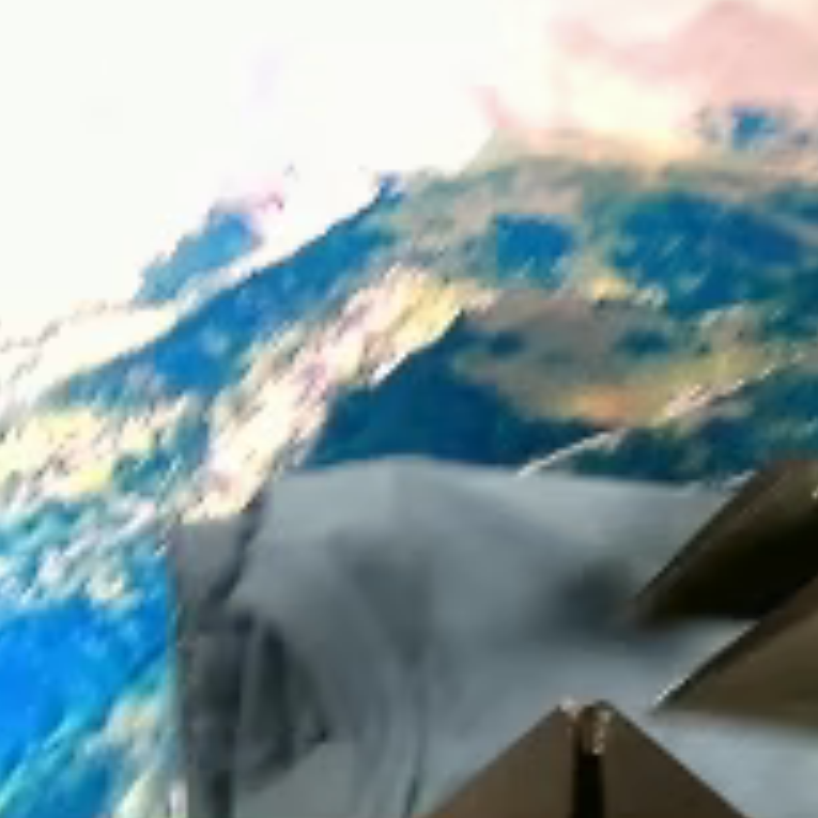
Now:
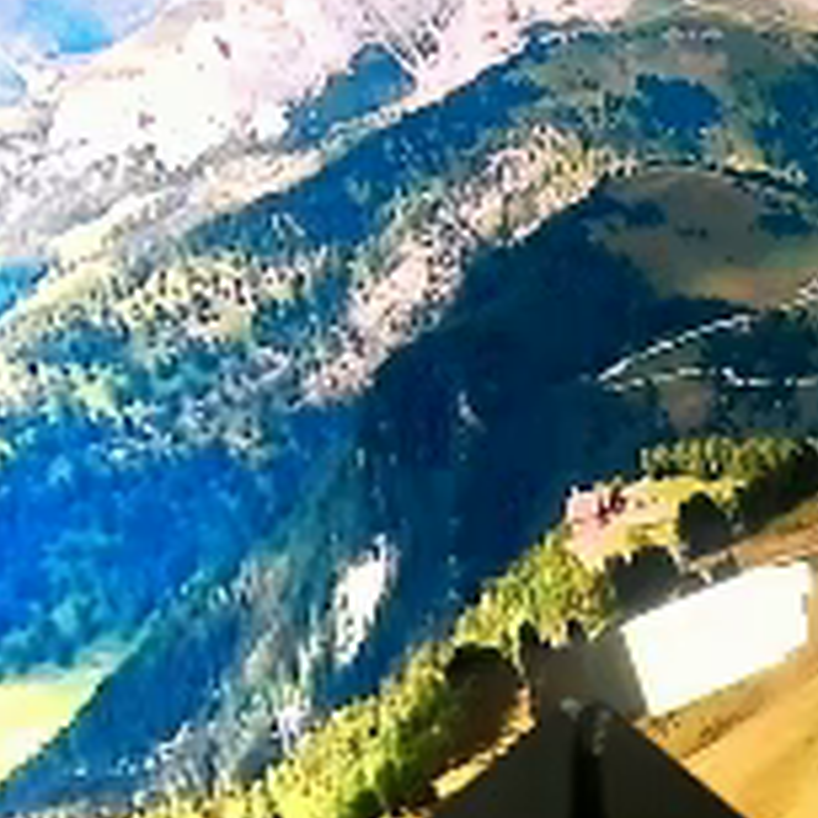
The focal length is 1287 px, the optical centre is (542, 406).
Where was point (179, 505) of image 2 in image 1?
[43, 658]
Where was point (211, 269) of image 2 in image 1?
[65, 429]
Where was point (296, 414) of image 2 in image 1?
[160, 560]
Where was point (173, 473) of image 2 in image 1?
[36, 626]
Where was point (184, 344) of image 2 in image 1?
[41, 501]
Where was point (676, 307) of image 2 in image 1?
[542, 429]
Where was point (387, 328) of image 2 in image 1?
[250, 473]
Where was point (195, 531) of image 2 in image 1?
[60, 683]
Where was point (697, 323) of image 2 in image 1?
[566, 442]
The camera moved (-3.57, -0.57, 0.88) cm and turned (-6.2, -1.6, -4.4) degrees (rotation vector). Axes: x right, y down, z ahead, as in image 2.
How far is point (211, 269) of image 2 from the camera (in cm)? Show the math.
Same point in image 1: (65, 429)
Lens distortion: small
Corrected for the turn = (65, 429) rotated by (6.2, 1.6, 4.4) degrees = (108, 255)
Parallax in x = 108 - 211 = -103 px
Pixels from centre = 108 - 542 = -434 px
Depth = (focal length * move right - pixels from centre * move ahead) / parallax = (1287 * (-3.57) - (-434) * 0.88) / (-103) = (-4594.59 - (-381.92)) / (-103) = -4212.67 / (-103) = 40.9 cm
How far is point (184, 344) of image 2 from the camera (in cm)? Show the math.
Same point in image 1: (41, 501)
Lens distortion: small
Corrected for the turn = (41, 501) rotated by (6.2, 1.6, 4.4) degrees = (82, 324)
Parallax in x = 82 - 184 = -102 px
Pixels from centre = 82 - 542 = -460 px
Depth = (focal length * move right - pixels from centre * move ahead) / parallax = (1287 * (-3.57) - (-460) * 0.88) / (-102) = (-4594.59 - (-404.8)) / (-102) = -4189.79 / (-102) = 41.1 cm
